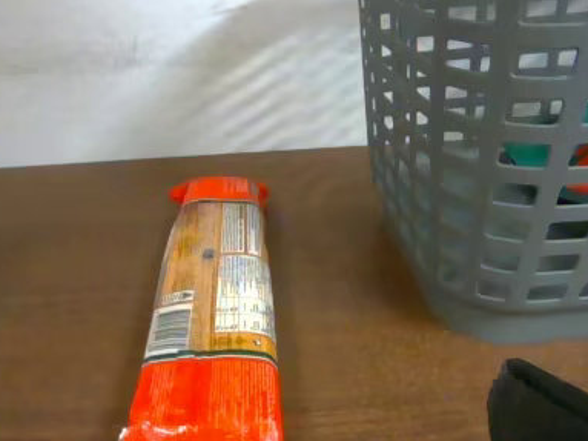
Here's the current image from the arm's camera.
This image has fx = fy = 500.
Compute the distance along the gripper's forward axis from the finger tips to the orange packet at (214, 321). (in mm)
179 millimetres.
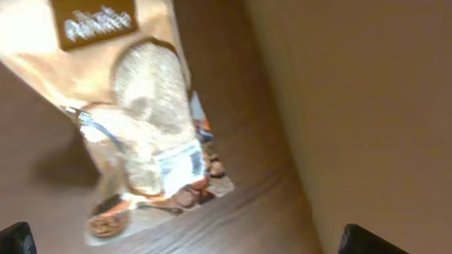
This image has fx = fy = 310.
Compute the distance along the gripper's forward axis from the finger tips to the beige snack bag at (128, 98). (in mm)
160 millimetres.
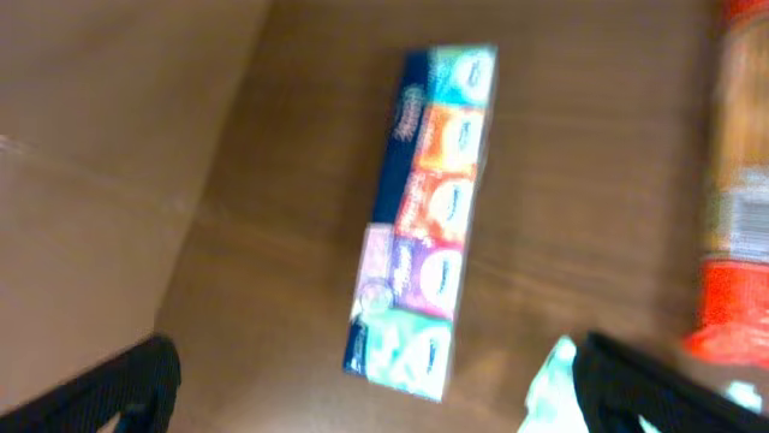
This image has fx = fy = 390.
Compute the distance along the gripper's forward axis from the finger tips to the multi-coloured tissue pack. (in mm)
194 millimetres.
